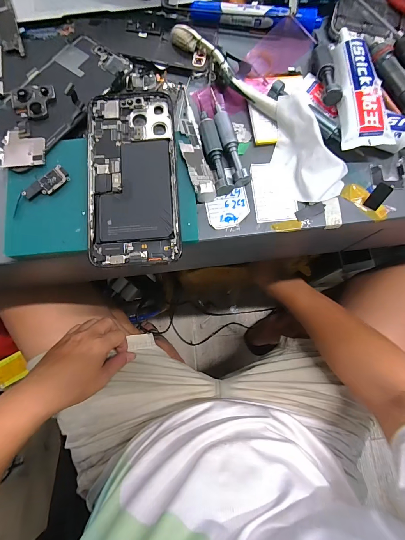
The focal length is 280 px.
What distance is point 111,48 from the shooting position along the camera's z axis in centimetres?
28.3

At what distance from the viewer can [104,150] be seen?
0.245 metres

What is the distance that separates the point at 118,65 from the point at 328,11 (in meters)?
0.233

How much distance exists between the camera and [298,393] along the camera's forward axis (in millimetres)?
439

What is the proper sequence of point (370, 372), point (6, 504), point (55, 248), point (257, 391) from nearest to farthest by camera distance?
point (55, 248), point (370, 372), point (257, 391), point (6, 504)

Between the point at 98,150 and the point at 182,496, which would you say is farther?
the point at 182,496

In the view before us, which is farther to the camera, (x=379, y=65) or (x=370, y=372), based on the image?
(x=370, y=372)

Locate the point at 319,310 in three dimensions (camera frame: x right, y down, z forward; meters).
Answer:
(0.179, 0.062, 0.435)

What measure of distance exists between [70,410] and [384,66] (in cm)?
57.1

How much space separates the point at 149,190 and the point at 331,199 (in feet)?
0.557

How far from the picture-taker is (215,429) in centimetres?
35.0

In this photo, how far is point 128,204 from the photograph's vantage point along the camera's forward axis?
238 mm

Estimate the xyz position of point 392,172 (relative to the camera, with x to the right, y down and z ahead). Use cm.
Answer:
(18.3, -9.4, 27.4)

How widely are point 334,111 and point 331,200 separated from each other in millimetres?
92

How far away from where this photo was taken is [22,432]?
0.979 ft

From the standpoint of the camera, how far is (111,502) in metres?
0.284

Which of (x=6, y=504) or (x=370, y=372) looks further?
(x=6, y=504)

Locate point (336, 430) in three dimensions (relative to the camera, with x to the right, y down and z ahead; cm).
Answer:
(19.6, 23.5, 41.6)

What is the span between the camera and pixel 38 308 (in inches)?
17.49

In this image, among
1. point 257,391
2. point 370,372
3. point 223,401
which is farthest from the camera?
point 257,391

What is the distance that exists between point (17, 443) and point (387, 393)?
0.420 metres

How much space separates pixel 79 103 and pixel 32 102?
0.142 ft

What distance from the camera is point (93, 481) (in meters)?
0.394
